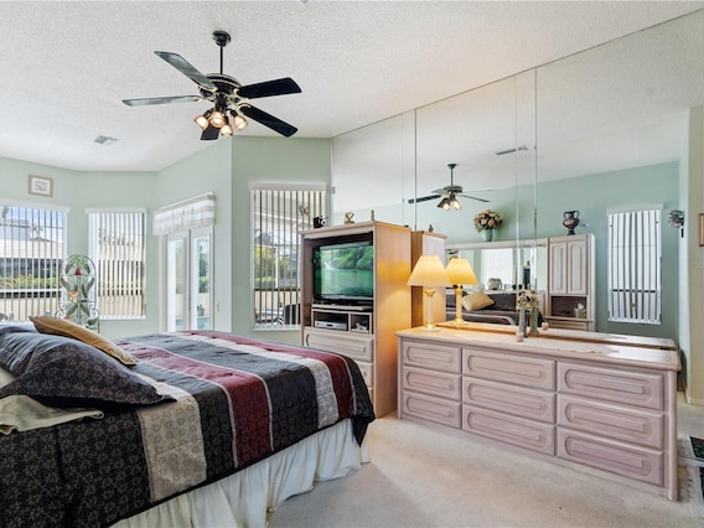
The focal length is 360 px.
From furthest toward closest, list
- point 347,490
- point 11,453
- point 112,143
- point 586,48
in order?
point 112,143, point 586,48, point 347,490, point 11,453

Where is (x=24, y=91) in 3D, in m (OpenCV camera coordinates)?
(-2.96, -1.56, 3.13)

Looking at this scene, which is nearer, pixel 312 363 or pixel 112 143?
pixel 312 363

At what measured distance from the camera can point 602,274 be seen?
2740 mm

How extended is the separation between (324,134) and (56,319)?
128 inches

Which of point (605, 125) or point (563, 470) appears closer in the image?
point (563, 470)

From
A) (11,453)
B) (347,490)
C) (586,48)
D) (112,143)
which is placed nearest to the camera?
(11,453)

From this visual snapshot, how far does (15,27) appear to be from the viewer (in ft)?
7.65

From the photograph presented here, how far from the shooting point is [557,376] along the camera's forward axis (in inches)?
93.9

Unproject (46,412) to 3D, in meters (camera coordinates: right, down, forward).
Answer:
(-1.09, 0.53, 1.24)

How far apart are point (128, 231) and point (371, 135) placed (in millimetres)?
4229

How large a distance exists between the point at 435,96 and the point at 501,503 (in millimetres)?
3213

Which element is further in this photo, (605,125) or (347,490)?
(605,125)

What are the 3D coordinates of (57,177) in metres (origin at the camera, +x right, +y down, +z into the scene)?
(-4.50, -1.31, 5.30)

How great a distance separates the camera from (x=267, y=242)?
4369 mm

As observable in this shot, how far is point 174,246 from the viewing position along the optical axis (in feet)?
17.5

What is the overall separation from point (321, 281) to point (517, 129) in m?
2.34

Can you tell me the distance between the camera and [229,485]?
5.32 ft

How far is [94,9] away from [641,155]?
12.6 ft

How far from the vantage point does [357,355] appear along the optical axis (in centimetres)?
326

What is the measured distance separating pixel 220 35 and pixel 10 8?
4.12ft

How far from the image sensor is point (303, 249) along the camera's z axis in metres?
3.84

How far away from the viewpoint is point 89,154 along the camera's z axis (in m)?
4.77
